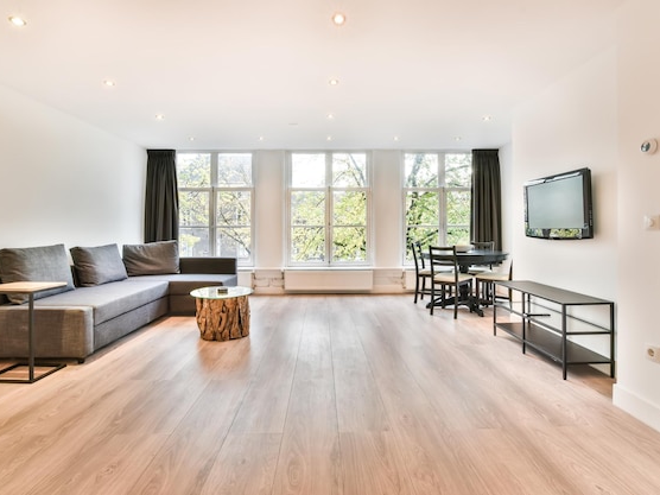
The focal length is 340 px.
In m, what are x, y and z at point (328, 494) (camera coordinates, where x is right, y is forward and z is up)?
(-0.01, 1.42, -1.04)

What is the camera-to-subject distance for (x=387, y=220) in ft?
20.8

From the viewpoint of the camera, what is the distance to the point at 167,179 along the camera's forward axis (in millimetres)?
6192

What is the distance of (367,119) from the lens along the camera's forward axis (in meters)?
4.49

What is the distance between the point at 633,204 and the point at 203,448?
112 inches

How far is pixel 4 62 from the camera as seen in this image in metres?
3.01

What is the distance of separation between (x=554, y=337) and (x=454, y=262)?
155 centimetres

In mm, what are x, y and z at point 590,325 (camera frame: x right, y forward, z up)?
(2253, 2859, -677)

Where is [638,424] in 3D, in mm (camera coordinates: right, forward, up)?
(1807, 1934, -1036)

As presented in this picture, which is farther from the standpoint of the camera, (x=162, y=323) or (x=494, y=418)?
(x=162, y=323)

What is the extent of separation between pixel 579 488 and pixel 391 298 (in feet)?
14.5

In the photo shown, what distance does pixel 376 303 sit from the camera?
545 cm

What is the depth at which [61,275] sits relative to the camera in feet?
12.2

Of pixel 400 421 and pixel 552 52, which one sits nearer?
pixel 400 421

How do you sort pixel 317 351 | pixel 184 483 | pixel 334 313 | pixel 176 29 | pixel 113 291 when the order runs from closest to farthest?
pixel 184 483 → pixel 176 29 → pixel 317 351 → pixel 113 291 → pixel 334 313

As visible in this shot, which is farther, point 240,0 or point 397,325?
point 397,325

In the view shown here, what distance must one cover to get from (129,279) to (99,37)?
10.2 ft

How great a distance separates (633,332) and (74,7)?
13.7ft

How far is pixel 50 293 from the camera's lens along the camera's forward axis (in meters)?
3.61

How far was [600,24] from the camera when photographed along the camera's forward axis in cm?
241

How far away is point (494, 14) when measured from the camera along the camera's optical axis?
2.32 metres

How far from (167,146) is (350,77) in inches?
164

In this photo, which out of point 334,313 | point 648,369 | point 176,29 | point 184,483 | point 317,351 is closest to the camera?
point 184,483
